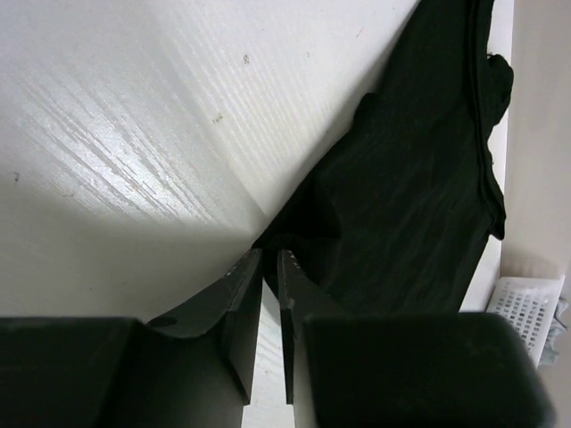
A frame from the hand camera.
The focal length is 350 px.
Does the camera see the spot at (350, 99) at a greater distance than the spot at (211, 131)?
yep
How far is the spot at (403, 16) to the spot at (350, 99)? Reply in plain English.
The straight-line distance between the spot at (403, 16) and the spot at (350, 99) is 6.9cm.
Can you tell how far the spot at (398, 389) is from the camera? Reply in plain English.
From the lens, the spot at (398, 389) is about 2.9cm away.
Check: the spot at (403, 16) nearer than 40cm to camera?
yep
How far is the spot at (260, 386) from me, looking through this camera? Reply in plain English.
The scene depth at the spot at (260, 386) is 18.1cm.
